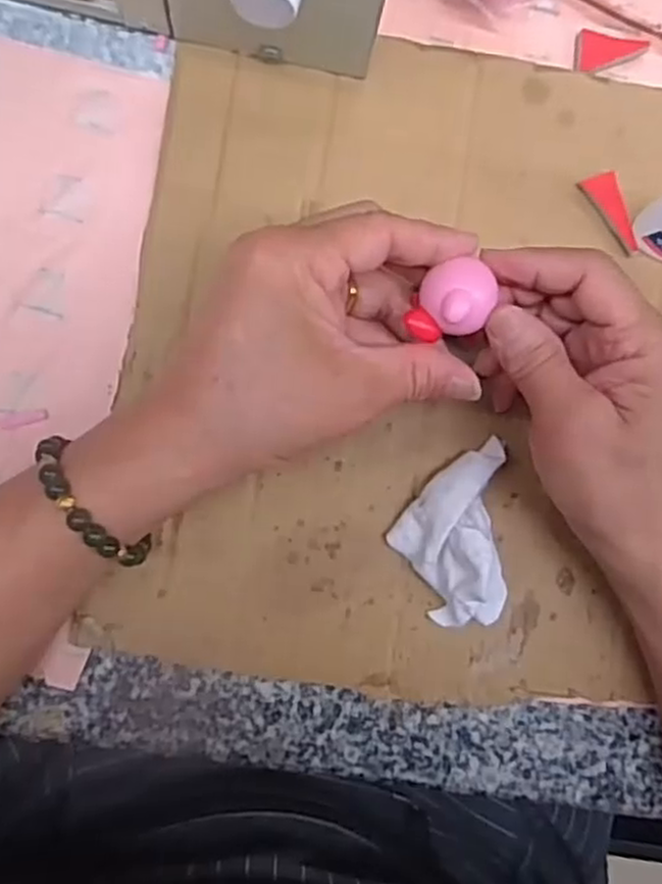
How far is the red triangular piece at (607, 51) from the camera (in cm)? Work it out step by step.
Edges: (576, 36), (648, 49)
True span ≈ 3.4 cm
Span in the image = sqrt((648 - 576)^2 + (49 - 36)^2) = 73 px
Focal length ≈ 760 px
Depth = focal length * true span / span in the image = 760 * 3.4 / 73 = 35.4 cm
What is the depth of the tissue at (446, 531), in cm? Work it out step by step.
Edges: (489, 437), (490, 625)
True span ≈ 8.0 cm
Span in the image = sqrt((490 - 489)^2 + (625 - 437)^2) = 188 px
Depth = focal length * true span / span in the image = 760 * 8.0 / 188 = 32.3 cm
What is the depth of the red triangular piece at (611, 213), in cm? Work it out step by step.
Edges: (586, 178), (638, 250)
True span ≈ 4.2 cm
Span in the image = sqrt((638 - 586)^2 + (250 - 178)^2) = 89 px
Depth = focal length * true span / span in the image = 760 * 4.2 / 89 = 35.9 cm
